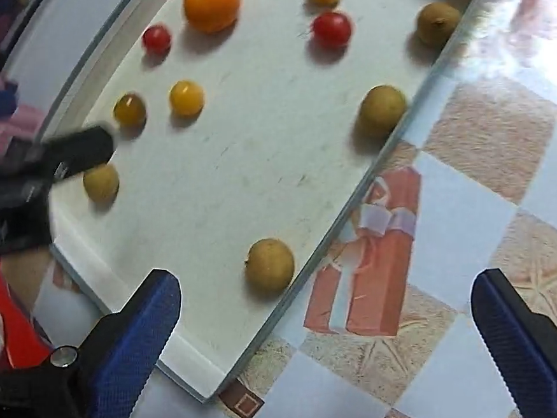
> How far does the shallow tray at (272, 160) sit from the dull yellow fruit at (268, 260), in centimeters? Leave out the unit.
6.0
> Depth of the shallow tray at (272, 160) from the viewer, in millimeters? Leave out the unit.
223
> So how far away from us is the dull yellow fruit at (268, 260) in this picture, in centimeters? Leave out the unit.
19.2
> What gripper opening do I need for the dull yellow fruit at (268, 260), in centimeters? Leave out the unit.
2.5
